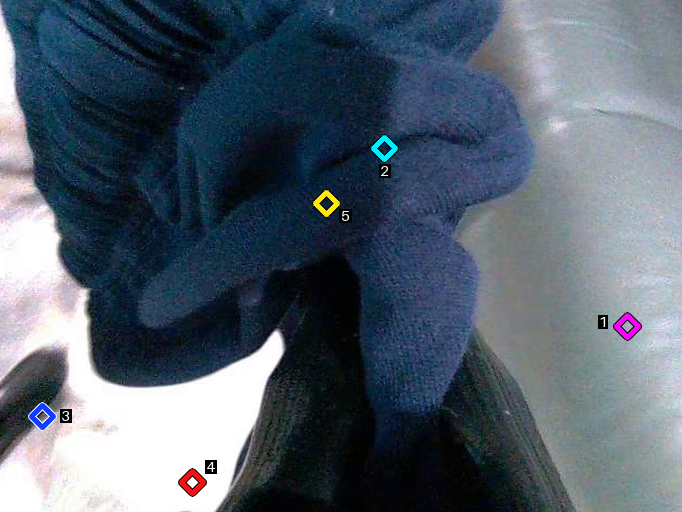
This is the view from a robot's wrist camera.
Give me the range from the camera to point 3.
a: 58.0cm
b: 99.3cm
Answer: a
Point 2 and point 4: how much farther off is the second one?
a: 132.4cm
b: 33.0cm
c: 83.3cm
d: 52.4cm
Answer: d
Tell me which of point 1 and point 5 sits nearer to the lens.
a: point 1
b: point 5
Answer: b
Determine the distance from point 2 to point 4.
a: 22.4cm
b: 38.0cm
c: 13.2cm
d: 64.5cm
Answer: d
